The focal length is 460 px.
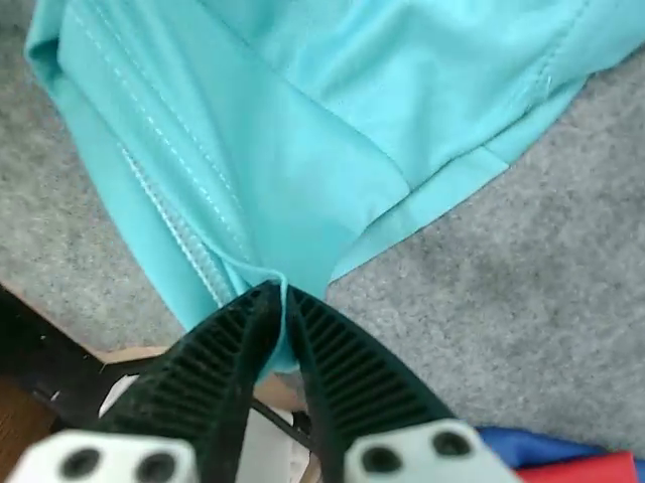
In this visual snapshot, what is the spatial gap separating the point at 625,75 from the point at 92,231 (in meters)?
0.21

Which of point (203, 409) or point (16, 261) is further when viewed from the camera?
point (16, 261)

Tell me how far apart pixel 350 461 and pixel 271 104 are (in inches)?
4.91

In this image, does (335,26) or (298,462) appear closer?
(335,26)

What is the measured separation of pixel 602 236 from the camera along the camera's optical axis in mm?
184

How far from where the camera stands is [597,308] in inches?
7.79

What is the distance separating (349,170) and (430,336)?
0.286 feet

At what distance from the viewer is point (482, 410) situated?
223mm

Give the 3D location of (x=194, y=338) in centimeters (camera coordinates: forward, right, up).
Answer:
(10.4, -2.8, -2.3)

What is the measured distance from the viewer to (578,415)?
223 mm

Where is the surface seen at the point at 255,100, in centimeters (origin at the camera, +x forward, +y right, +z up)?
(16.2, -2.2, 4.8)

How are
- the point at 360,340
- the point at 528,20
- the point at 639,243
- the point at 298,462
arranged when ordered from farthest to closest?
the point at 298,462 > the point at 639,243 > the point at 528,20 > the point at 360,340

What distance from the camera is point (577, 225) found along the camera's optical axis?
0.18 meters

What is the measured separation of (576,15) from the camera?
0.14 m

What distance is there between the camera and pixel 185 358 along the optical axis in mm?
97

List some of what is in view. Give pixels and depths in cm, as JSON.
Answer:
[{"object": "teal shirt", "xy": [302, 151], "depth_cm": 16.9}]

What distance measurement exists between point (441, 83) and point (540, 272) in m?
0.09

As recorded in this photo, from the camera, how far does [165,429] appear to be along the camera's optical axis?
3.14 inches
